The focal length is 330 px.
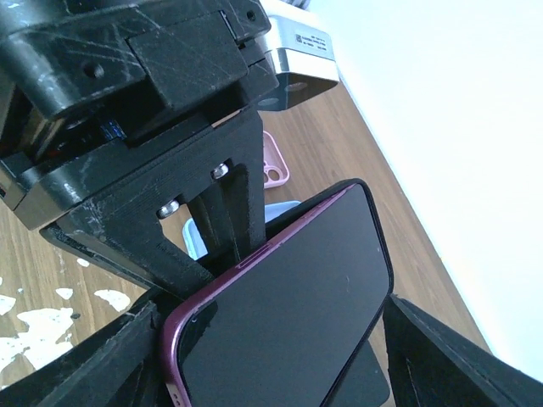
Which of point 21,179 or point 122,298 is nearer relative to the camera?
point 21,179

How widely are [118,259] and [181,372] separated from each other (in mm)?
34

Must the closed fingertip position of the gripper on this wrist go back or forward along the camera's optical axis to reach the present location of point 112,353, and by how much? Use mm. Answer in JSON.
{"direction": "back", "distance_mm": 29}

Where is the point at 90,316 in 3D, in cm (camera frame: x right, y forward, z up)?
(-14.2, 25.6, -8.7)

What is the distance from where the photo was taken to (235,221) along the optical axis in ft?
0.404

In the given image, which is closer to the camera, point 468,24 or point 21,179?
point 21,179

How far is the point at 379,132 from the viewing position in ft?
1.840

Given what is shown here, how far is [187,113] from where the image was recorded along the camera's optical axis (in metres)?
0.093

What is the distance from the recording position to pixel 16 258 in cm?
25.1

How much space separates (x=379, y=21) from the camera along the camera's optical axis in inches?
20.96

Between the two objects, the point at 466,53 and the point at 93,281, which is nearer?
the point at 93,281

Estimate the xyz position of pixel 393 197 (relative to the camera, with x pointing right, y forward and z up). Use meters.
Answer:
(0.182, 0.501, 0.010)

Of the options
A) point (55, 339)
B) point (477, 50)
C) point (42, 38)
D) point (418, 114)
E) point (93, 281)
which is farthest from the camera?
point (418, 114)

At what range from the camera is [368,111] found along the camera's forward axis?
572 mm

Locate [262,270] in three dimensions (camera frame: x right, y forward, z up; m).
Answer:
(-0.004, 0.114, -0.023)

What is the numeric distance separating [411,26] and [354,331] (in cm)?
49.9

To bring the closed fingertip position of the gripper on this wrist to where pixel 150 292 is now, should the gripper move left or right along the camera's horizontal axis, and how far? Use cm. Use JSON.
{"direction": "left", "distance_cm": 4.0}

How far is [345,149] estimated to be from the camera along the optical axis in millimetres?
500

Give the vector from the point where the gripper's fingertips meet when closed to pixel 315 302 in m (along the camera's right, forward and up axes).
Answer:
(0.017, 0.039, -0.007)

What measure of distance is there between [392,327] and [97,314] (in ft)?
0.808

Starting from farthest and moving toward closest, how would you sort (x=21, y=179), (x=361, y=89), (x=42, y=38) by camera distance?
(x=361, y=89) > (x=21, y=179) > (x=42, y=38)

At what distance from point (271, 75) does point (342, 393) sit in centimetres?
31.7

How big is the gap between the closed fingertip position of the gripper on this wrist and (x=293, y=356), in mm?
33

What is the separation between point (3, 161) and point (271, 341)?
0.306 feet

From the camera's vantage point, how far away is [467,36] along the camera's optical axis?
433mm

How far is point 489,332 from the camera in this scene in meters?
0.471

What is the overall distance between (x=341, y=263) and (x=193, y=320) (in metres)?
0.085
